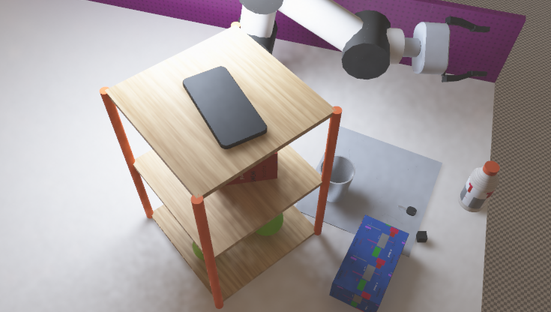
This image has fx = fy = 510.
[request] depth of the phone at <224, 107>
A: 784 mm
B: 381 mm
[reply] A
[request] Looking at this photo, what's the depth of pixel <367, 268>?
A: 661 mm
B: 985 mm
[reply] B
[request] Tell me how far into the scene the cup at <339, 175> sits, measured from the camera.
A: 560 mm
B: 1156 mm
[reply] B
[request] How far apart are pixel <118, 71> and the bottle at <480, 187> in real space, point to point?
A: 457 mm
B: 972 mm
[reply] B
